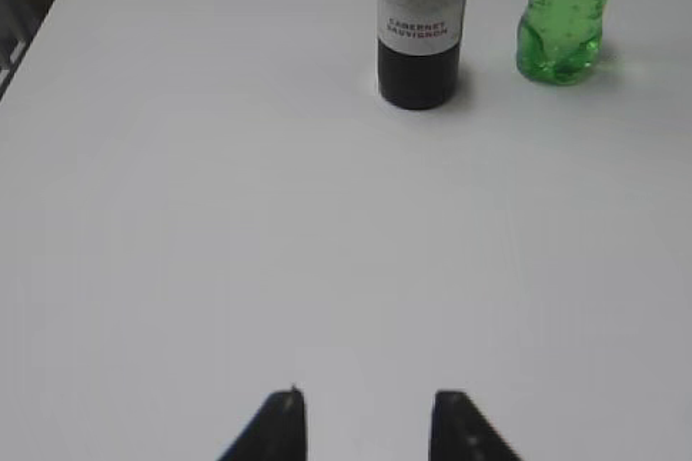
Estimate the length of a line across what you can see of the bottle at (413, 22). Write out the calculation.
Real size ≈ 6.1 cm
Edges: (378, 22), (461, 22)
Size in pixels = 461 - 378 = 83 px
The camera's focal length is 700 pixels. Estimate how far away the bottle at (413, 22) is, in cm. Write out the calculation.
Depth = focal length · real size / size in pixels = 700 · 6.1 / 83 = 51.4 cm
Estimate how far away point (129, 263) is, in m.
0.471
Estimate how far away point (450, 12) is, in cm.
50.6
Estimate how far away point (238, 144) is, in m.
0.544
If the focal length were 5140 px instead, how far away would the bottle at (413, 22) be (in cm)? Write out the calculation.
Depth = focal length · real size / size in pixels = 5140 · 6.1 / 83 = 377.8 cm
